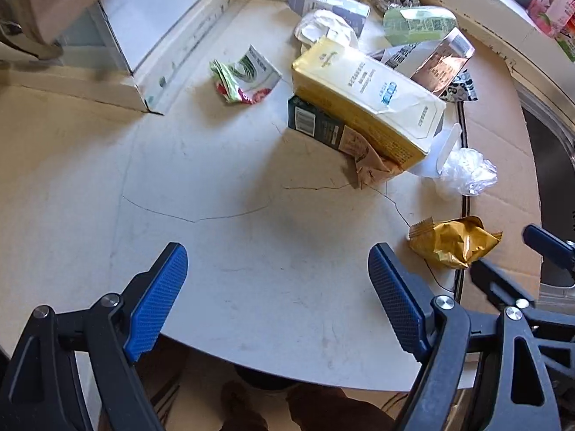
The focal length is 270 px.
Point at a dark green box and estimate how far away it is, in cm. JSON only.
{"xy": [316, 123], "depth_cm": 22.1}
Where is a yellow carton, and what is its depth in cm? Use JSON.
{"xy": [368, 99], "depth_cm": 17.4}
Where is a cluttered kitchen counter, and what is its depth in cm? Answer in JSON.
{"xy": [59, 186], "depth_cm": 21.2}
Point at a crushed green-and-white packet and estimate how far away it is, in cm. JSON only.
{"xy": [244, 75], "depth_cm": 26.8}
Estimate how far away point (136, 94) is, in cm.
22.4
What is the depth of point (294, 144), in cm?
24.4
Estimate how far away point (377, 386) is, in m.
0.16
